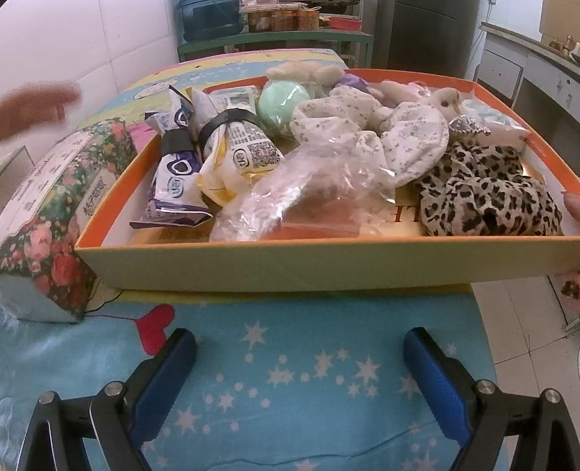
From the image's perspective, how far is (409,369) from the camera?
102mm

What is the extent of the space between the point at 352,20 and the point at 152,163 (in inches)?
54.95

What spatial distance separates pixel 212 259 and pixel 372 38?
4.043 feet

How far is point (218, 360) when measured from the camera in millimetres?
113

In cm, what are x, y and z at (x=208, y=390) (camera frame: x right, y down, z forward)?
(-3.8, 6.9, 10.3)

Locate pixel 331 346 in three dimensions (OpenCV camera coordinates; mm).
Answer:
(19, 51, 117)

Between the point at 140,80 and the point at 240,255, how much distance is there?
2.269ft

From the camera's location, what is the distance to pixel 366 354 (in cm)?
11.3

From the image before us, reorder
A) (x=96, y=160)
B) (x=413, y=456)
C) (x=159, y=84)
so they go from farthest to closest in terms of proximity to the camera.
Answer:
(x=159, y=84) → (x=96, y=160) → (x=413, y=456)

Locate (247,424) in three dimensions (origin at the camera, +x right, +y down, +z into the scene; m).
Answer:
(-0.019, 0.079, 0.094)

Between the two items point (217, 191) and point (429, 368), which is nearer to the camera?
point (429, 368)

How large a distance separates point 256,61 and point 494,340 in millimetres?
997

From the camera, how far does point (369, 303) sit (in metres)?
0.132

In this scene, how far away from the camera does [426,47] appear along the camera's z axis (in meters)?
1.577

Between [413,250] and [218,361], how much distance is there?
98 millimetres

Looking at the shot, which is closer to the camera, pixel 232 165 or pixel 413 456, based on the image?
pixel 413 456

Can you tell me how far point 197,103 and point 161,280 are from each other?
117mm

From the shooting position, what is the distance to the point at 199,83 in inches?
15.24

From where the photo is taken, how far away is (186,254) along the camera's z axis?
0.329 feet

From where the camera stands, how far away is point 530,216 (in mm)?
97

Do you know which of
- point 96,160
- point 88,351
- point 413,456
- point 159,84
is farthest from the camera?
point 159,84

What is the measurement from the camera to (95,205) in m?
0.141

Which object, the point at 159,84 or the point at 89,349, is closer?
the point at 89,349
